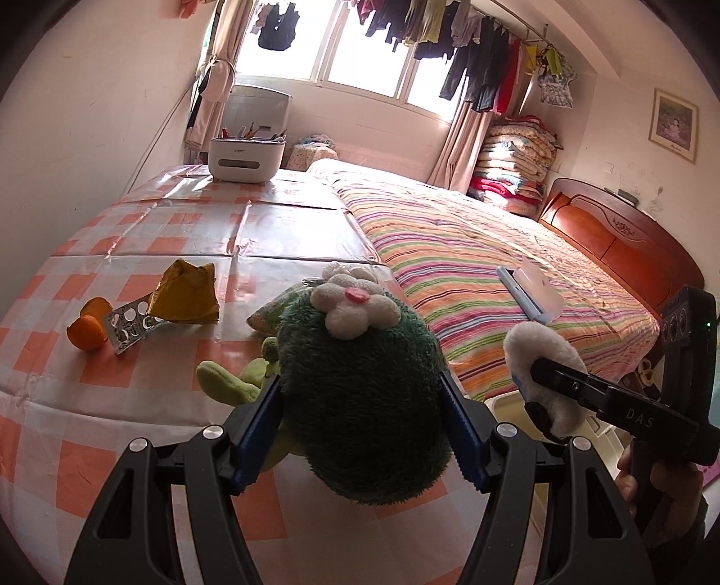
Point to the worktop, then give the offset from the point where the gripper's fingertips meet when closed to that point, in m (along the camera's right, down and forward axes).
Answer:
[134,224], offset (-0.390, -0.175, 0.216)

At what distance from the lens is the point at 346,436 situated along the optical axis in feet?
0.291

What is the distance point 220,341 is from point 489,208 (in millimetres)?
1655

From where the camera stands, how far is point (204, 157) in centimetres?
147.7

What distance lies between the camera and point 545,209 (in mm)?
2008

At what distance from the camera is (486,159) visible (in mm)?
2328

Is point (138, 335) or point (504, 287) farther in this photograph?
point (504, 287)

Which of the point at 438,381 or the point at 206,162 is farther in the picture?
the point at 206,162

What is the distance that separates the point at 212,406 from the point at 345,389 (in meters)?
0.137

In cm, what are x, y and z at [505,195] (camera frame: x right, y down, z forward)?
(132.8, -100.5, 213.4)

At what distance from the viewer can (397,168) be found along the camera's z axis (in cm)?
257.2

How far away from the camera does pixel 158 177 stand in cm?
58.3

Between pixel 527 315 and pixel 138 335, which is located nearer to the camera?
pixel 138 335

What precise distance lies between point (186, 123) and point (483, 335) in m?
1.664

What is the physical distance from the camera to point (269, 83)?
176.9 cm

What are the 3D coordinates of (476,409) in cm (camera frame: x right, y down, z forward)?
(4.0, 3.6, 8.4)

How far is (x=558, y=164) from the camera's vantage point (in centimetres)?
193.6
